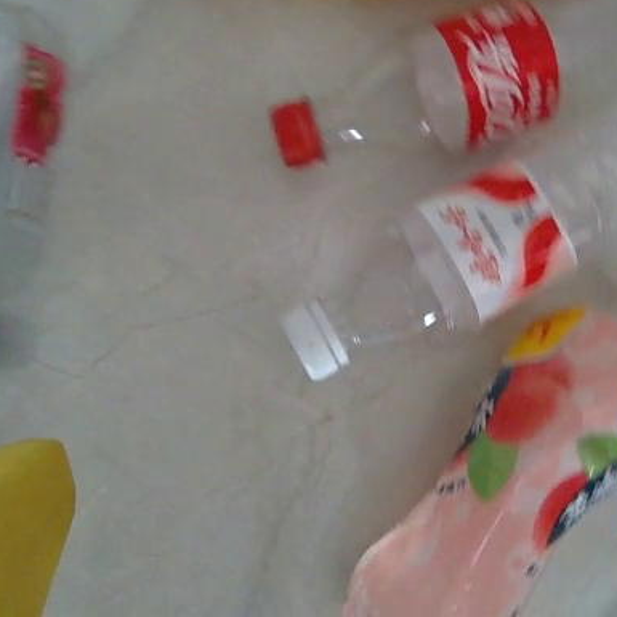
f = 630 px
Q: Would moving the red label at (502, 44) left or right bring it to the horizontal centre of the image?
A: left
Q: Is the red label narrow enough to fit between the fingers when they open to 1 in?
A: nope
